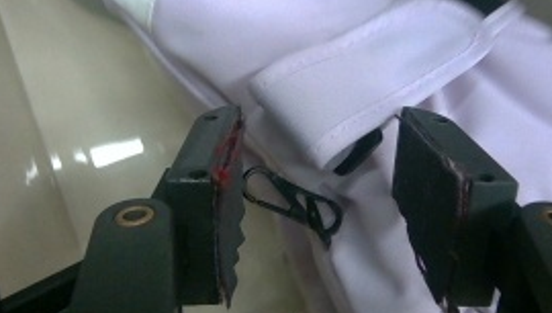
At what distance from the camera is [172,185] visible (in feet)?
0.24

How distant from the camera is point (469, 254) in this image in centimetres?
7.2

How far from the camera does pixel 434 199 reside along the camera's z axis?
0.08 m

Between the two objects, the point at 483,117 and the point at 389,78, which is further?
the point at 483,117

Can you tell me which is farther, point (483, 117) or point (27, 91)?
point (27, 91)

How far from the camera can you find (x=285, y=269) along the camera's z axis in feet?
0.61

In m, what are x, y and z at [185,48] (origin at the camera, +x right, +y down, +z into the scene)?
(-0.021, -0.025, 0.102)

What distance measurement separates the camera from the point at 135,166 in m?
0.18

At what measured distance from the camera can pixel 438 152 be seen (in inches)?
3.10

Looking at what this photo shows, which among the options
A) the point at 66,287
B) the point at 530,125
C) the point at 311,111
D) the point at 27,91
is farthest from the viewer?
the point at 27,91

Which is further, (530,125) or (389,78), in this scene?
(530,125)

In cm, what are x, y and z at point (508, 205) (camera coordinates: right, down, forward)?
(3.7, 0.8, 7.1)

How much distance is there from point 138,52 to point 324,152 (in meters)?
0.14

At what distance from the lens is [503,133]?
0.412ft

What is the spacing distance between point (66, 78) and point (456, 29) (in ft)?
0.50

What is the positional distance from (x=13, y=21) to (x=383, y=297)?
18.4 cm

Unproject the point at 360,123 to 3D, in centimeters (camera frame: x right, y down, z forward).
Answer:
(1.7, -0.7, 8.8)

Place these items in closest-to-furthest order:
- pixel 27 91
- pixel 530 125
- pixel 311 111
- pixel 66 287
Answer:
pixel 66 287 → pixel 311 111 → pixel 530 125 → pixel 27 91

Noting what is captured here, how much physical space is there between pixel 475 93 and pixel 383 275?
0.06m

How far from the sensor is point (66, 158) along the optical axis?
0.17 meters

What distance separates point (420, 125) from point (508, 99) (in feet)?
0.19

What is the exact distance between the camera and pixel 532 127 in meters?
0.13
